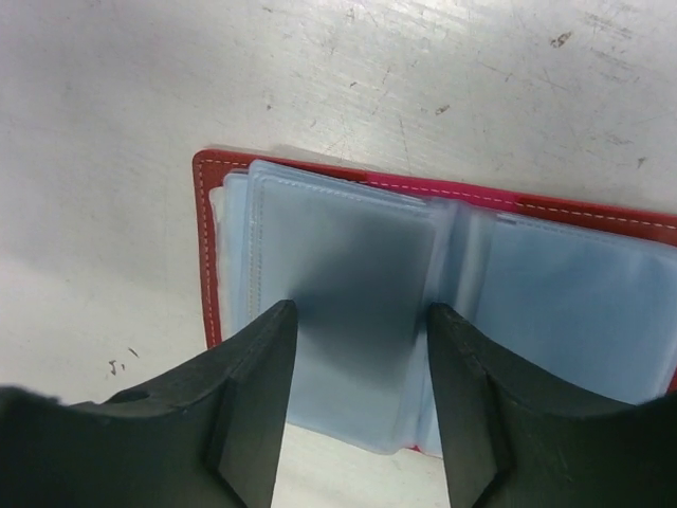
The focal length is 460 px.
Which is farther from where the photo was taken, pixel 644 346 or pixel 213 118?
pixel 213 118

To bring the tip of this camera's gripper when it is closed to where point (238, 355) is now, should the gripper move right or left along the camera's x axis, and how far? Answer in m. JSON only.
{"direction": "left", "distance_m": 0.028}

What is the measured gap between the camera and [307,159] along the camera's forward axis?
144 mm

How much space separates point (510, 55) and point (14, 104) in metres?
0.168

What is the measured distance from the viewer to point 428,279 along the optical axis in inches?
5.27

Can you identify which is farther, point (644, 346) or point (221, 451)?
point (644, 346)

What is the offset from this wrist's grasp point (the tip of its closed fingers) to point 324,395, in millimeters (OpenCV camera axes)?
(-12, 31, 11)

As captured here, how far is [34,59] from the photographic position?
0.160 meters

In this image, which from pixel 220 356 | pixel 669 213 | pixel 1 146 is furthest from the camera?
pixel 1 146

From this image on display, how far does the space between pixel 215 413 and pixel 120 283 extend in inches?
5.40

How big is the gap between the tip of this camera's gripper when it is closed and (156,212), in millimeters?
82

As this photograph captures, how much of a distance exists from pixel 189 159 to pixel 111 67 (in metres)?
0.037

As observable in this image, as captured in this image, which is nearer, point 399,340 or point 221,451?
point 221,451

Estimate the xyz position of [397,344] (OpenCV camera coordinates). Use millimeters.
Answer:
(19, 28, 144)

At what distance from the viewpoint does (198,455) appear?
0.064 metres

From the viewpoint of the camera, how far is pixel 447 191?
134 mm

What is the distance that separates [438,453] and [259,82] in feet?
0.459

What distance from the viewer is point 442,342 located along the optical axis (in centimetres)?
11.6

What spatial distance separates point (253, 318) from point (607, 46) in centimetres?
13.1

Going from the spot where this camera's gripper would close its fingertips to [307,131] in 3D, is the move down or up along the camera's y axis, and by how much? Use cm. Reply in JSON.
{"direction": "up", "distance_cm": 5.5}

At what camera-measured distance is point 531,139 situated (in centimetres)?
12.2

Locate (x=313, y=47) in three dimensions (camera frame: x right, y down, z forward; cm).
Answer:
(-0.7, -5.9, 13.1)

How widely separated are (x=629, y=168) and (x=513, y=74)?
0.133 ft

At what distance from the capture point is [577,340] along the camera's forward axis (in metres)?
0.127

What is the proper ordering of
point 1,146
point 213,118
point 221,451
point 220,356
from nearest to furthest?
point 221,451 → point 220,356 → point 213,118 → point 1,146

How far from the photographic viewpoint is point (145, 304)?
18.9 centimetres

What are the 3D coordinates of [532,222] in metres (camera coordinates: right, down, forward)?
(0.054, -0.009, 0.125)
